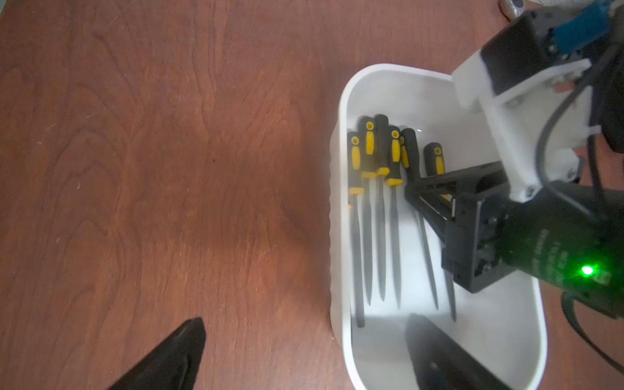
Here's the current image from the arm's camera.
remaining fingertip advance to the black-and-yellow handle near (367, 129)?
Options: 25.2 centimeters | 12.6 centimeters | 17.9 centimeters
17.9 centimeters
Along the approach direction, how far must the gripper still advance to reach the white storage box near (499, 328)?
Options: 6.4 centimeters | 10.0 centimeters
6.4 centimeters
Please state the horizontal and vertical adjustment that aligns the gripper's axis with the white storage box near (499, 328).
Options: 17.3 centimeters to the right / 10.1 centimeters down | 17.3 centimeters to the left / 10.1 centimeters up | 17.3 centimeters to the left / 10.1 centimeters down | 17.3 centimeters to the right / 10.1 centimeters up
17.3 centimeters to the right / 10.1 centimeters down
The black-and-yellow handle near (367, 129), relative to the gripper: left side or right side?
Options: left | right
right
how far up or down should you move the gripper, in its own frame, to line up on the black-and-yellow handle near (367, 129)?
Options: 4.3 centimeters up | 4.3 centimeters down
4.3 centimeters up
